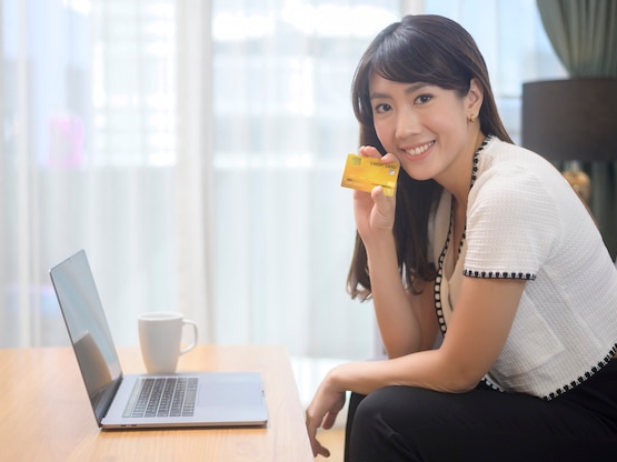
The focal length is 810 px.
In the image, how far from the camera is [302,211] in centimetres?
296

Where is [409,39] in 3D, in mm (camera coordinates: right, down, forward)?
(186, -353, 1486)

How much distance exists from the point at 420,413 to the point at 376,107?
1.99ft

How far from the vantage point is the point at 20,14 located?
281cm

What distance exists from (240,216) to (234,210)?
0.03 metres

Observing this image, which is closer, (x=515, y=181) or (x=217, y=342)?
(x=515, y=181)

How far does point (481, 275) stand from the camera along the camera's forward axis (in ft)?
4.30

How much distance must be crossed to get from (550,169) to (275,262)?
1654mm

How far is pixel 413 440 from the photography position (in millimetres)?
1307

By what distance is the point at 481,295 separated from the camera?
4.33 ft

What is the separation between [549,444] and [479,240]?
0.35 m

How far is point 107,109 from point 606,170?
182 centimetres

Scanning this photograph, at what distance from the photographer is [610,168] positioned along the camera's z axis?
2960mm

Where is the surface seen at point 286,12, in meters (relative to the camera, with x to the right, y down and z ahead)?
(-0.08, -0.78, 2.89)

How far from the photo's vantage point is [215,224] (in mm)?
2952

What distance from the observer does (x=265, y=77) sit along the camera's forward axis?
2.90 meters

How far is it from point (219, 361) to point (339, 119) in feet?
4.95

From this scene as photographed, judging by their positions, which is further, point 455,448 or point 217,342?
point 217,342

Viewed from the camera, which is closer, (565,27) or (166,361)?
(166,361)

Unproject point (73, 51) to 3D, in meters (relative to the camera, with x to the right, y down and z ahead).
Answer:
(-0.83, -0.64, 2.87)

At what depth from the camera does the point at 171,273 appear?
2986 mm
